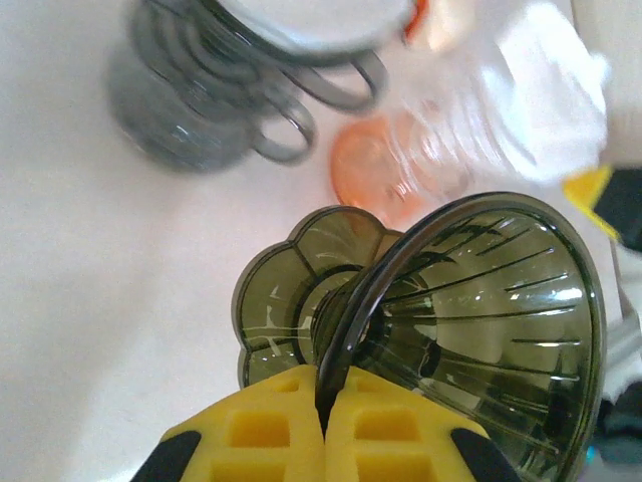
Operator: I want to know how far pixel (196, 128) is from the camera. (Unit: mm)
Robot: The depth is 236 millimeters.
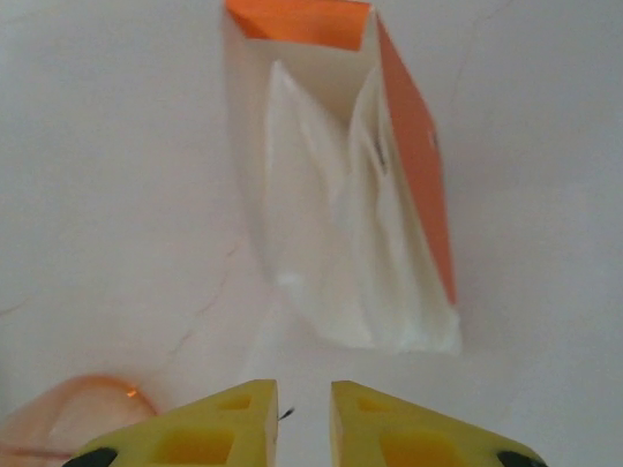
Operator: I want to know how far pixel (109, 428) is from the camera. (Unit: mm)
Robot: The depth is 272 millimeters.
